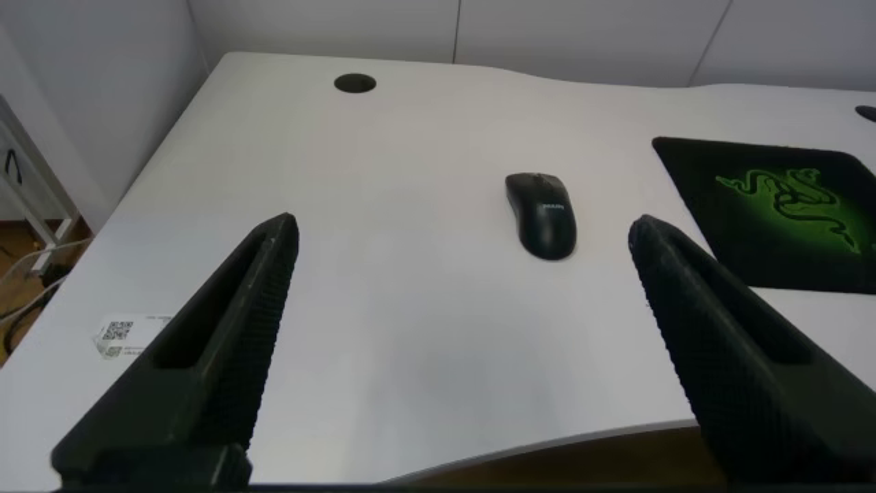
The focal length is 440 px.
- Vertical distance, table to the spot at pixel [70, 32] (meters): 0.12
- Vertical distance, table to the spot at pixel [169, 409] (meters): 0.22
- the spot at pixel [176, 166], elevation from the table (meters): 0.00
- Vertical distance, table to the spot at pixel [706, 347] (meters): 0.22
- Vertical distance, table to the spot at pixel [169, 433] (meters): 0.23
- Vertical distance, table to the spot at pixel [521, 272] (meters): 0.00
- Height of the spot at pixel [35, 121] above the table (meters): 0.09
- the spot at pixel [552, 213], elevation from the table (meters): 0.03
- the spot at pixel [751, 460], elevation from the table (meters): 0.22
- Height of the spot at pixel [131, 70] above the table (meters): 0.06
